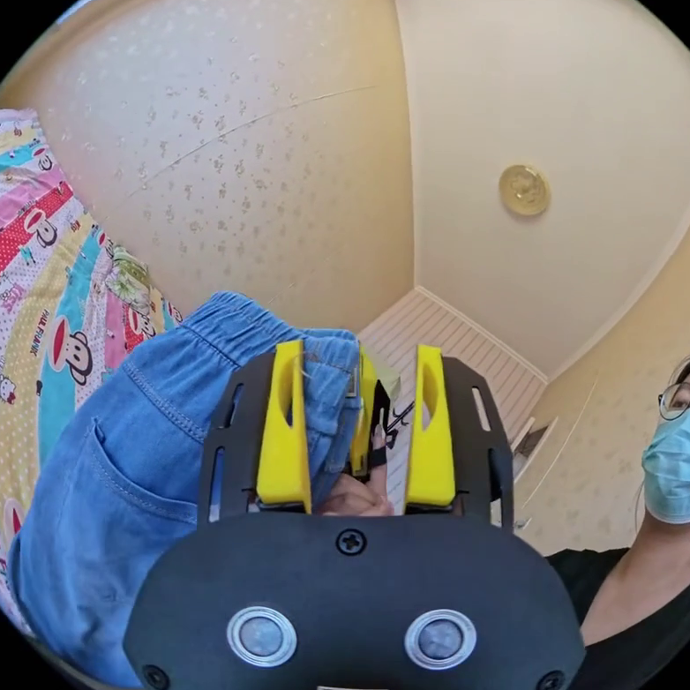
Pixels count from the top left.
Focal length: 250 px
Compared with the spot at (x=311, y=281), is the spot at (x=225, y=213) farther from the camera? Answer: No.
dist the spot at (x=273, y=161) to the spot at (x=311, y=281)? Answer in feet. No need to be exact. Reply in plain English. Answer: Looks like 3 ft.
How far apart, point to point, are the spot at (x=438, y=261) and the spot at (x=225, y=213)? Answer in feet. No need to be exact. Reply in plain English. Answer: That's roughly 7 ft.
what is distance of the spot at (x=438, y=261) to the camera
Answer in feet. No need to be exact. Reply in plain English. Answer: It's roughly 8 ft from the lens.
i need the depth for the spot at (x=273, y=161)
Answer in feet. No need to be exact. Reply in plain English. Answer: 4 ft, roughly.
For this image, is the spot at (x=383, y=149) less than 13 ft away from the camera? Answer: Yes.
